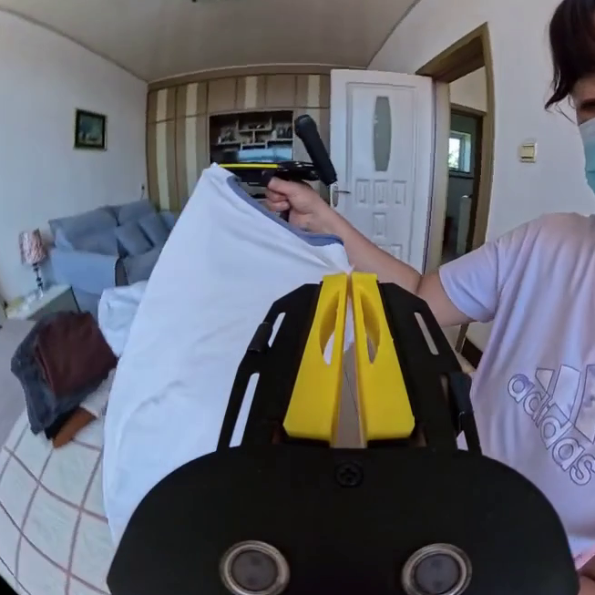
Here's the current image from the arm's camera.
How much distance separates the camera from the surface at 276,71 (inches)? 103.7 in
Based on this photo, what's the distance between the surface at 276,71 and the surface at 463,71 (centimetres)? 257.0 cm
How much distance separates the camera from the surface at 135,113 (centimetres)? 254.1 cm
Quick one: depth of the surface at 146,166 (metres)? 3.082 m
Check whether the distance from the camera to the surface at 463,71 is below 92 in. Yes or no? Yes
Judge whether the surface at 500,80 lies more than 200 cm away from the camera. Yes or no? No
